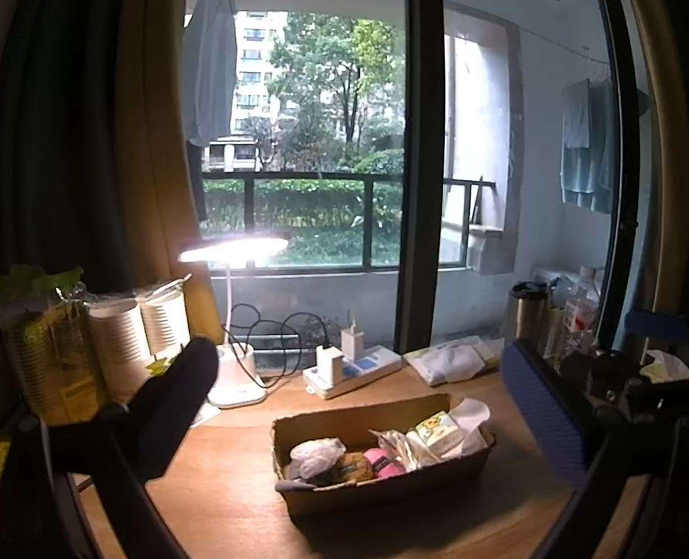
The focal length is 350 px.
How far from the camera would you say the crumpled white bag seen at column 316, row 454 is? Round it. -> about 35 centimetres
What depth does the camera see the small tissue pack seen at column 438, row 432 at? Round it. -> about 40 centimetres
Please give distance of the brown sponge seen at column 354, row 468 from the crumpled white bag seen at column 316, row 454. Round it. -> about 5 centimetres
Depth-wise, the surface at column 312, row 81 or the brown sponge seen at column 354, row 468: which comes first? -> the brown sponge seen at column 354, row 468
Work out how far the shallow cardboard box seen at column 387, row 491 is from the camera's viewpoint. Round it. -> about 33 centimetres
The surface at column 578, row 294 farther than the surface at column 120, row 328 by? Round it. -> about 19 centimetres
